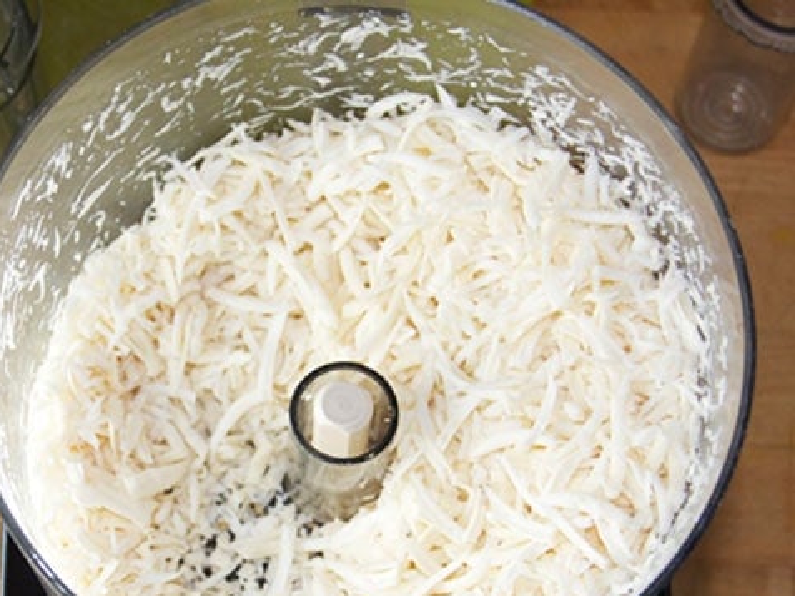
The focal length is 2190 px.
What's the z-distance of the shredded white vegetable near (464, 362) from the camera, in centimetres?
65.3 cm.

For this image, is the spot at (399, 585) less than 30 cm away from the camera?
No.

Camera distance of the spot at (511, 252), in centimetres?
66.1 cm.

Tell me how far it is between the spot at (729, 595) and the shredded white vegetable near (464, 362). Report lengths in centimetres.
14.3 cm.

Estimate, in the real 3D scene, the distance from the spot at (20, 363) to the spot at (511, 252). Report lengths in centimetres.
15.1 cm.

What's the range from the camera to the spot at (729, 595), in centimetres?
72.9 cm.

